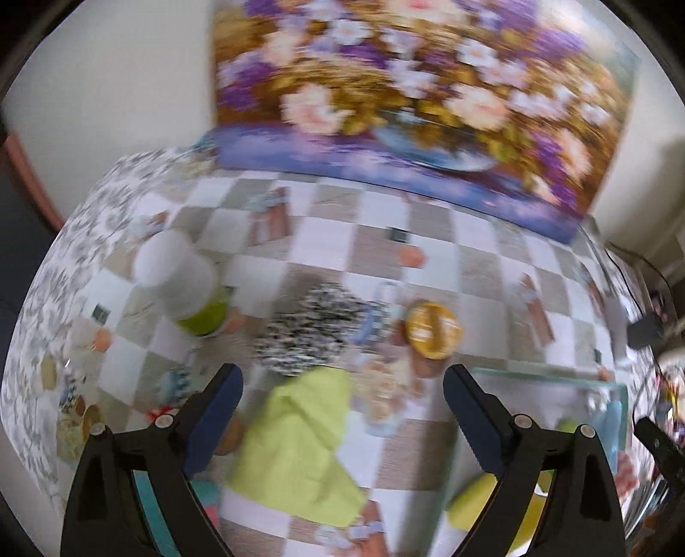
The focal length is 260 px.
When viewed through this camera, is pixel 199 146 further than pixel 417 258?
Yes

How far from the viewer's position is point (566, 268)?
294 millimetres

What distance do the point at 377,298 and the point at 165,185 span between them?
1.153ft

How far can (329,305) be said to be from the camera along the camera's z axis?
21.1 cm

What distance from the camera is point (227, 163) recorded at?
34.7cm

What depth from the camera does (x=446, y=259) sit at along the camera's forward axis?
0.934 feet

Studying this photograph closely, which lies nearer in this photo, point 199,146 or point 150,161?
point 199,146

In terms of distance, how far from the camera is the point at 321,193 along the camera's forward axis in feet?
1.08

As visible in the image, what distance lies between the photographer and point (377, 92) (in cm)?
24.4

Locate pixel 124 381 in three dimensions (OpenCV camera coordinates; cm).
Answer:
(-23.4, 9.4, 20.0)

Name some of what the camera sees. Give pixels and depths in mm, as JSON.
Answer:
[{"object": "leopard-print scrunchie", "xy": [308, 330], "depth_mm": 212}, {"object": "tray", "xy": [546, 381], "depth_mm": 201}, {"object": "lime-green cloth", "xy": [299, 446], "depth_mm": 187}, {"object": "green label", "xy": [205, 317], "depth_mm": 196}]

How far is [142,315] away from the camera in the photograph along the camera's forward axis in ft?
0.78

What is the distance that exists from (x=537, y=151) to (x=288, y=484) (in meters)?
0.47

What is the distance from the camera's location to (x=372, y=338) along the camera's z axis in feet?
0.79

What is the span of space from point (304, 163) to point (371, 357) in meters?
0.27

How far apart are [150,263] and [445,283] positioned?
0.28 m

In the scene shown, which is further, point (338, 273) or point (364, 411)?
point (338, 273)

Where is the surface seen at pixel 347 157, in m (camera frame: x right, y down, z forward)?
(0.009, -0.183, 0.318)
